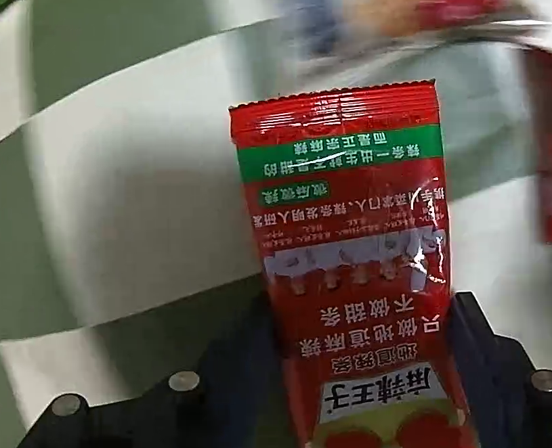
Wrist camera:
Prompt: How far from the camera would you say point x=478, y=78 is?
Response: Roughly 105 mm

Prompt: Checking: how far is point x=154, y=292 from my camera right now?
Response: Roughly 123 mm

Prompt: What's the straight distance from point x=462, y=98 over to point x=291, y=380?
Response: Roughly 92 mm

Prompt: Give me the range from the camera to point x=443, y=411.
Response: Roughly 99 mm

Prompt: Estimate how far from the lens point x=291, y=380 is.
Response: Roughly 104 mm

